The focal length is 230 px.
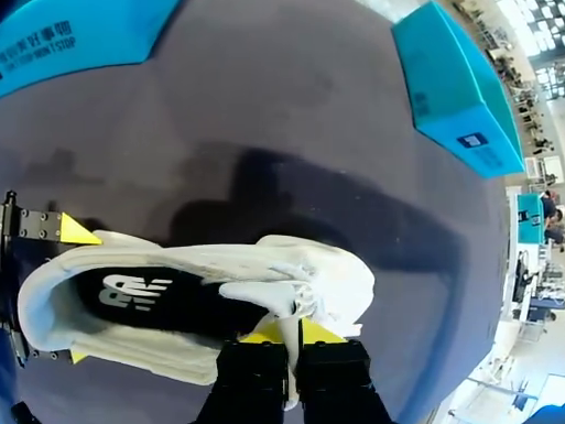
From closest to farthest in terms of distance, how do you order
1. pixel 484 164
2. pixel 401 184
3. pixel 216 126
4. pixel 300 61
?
1. pixel 216 126
2. pixel 300 61
3. pixel 401 184
4. pixel 484 164

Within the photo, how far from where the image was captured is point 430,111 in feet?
0.988

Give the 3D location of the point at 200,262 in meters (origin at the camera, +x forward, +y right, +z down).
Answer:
(0.115, -0.043, 0.026)

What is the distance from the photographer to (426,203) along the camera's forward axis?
32.7 cm

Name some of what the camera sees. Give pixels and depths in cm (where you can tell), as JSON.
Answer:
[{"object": "dark insole", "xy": [148, 292], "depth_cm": 14.1}, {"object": "white tongue", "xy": [270, 292]}]

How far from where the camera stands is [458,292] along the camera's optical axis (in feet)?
1.189

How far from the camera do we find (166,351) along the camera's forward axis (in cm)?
13.9

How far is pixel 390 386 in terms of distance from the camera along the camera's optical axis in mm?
275

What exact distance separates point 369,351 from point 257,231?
229 millimetres

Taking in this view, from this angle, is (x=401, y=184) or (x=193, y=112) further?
(x=401, y=184)

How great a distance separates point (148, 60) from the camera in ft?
0.622

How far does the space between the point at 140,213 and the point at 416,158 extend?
386 millimetres

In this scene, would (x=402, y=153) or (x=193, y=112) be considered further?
(x=402, y=153)

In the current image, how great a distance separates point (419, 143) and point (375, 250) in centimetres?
21.1

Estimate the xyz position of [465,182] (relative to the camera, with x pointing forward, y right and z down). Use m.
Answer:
(0.399, 0.406, -0.078)

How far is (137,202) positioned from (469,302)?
0.653 metres

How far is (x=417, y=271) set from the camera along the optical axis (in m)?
0.307

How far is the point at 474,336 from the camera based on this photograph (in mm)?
411
